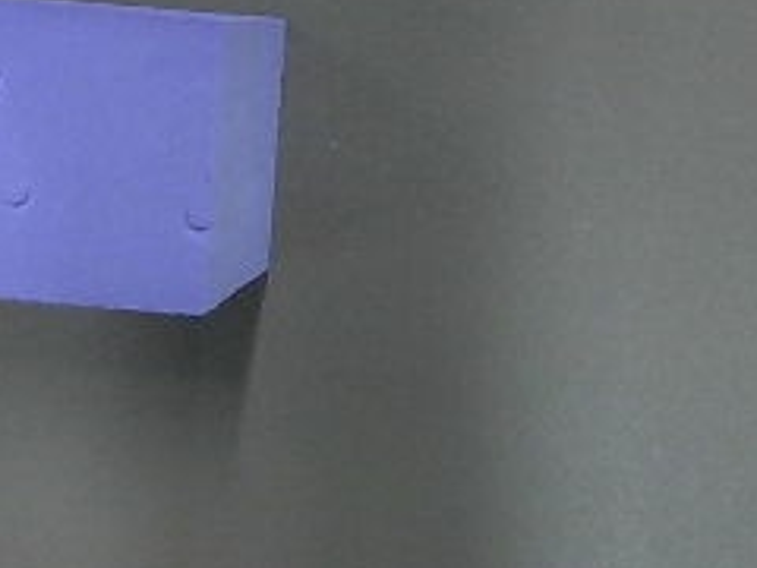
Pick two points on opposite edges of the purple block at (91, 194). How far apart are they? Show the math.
Physical size ≈ 6.0 cm
Opposite edges: (84, 303), (106, 4)
Size in pixels = √((106 − 84)² + (303 − 4)²) = 300 px
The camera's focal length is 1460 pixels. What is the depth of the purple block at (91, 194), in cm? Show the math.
Distance from the camera = focal length × physical size / size in pixels = 1460 × 6.0 / 300 = 29.2 cm
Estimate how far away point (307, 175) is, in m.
0.354
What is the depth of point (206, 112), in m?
0.292
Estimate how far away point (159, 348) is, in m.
0.356
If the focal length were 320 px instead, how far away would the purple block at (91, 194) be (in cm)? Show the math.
Distance from the camera = focal length × physical size / size in pixels = 320 × 6.0 / 300 = 6.4 cm
